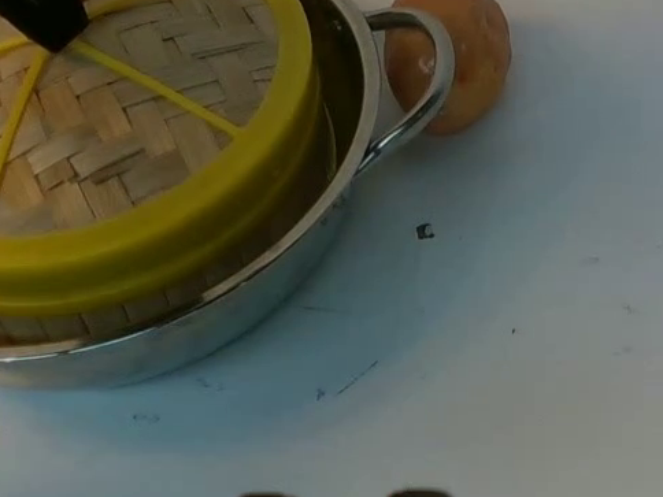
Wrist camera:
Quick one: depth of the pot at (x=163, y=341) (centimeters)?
49.6

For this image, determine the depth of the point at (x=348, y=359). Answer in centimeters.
53.9

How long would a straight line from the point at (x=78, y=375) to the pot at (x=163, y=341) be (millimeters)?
43

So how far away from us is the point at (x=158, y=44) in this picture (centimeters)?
54.5

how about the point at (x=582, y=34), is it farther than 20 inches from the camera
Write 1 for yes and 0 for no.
1

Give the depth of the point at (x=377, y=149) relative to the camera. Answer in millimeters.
522

